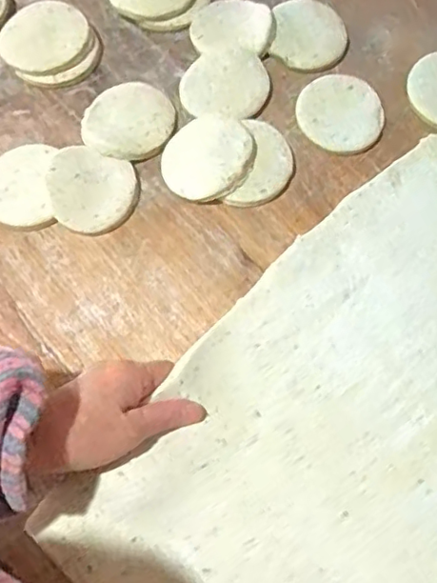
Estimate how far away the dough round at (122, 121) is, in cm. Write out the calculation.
Endpoints: (80, 122), (176, 122)
True size: about 8.2 cm
Size in the image = 176 - 80 = 96 px
Focal length: about 590 px
Depth = focal length * true size / size in the image = 590 * 8.2 / 96 = 50.4 cm
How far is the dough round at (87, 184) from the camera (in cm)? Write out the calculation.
Endpoints: (47, 188), (140, 188)
True size: about 7.6 cm
Size in the image = 140 - 47 = 93 px
Depth = focal length * true size / size in the image = 590 * 7.6 / 93 = 48.2 cm
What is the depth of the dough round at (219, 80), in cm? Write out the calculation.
Endpoints: (178, 86), (271, 86)
True size: about 8.1 cm
Size in the image = 271 - 178 = 93 px
Depth = focal length * true size / size in the image = 590 * 8.1 / 93 = 51.4 cm
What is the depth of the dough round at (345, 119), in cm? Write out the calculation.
Endpoints: (295, 115), (385, 115)
True size: about 7.8 cm
Size in the image = 385 - 295 = 90 px
Depth = focal length * true size / size in the image = 590 * 7.8 / 90 = 51.1 cm
